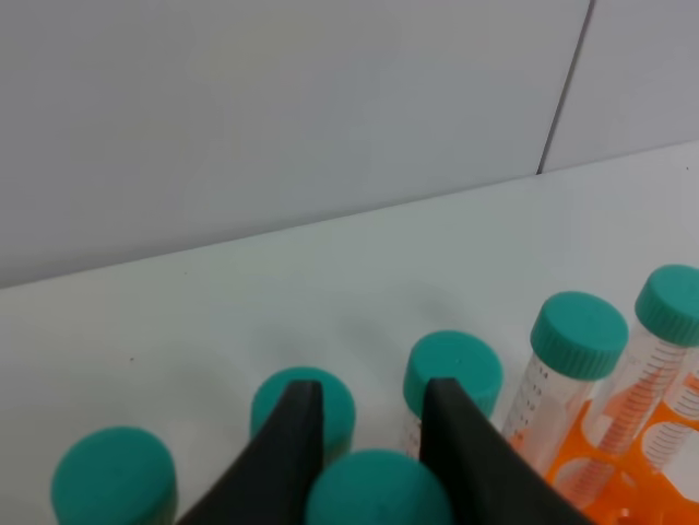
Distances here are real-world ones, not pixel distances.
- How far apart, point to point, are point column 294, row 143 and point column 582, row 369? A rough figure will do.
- 232 mm.
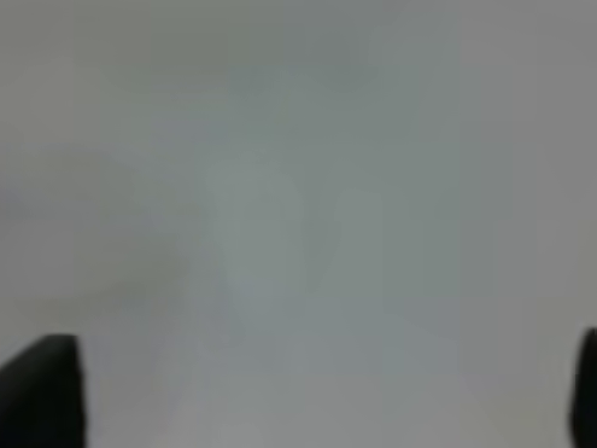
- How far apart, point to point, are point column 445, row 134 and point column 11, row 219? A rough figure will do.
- 172 mm.
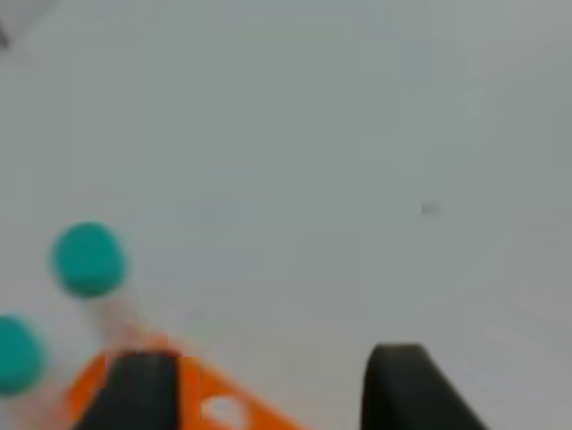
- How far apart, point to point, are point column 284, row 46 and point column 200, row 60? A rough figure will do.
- 41 mm.
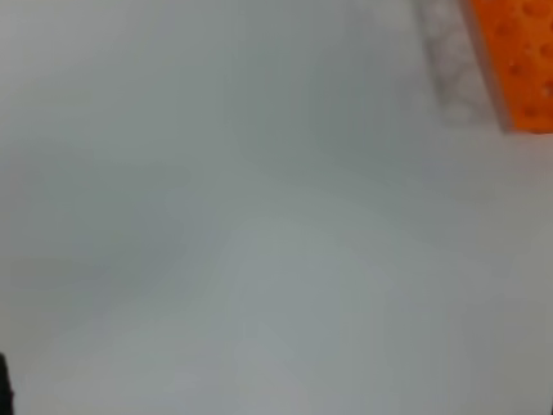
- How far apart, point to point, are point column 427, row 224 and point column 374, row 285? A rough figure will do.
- 56 mm.
